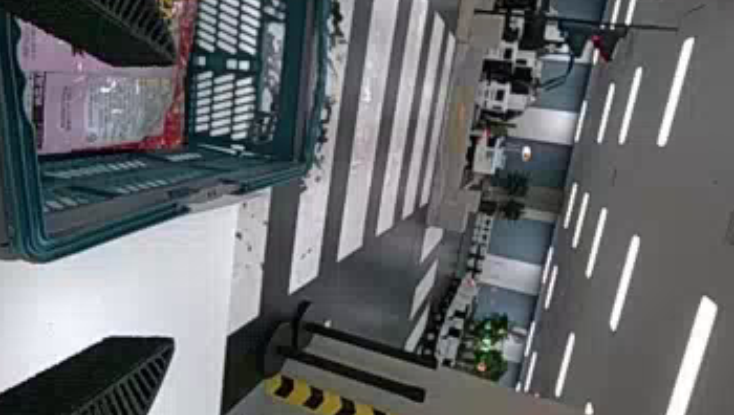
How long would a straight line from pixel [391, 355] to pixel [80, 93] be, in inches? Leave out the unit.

105.2

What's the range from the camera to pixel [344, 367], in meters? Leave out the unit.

2.471

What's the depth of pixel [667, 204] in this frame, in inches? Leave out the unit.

196.4

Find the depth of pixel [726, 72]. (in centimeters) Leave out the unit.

420.1

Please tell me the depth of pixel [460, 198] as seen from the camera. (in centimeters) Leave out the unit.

776.6

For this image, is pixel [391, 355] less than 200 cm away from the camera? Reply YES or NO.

NO

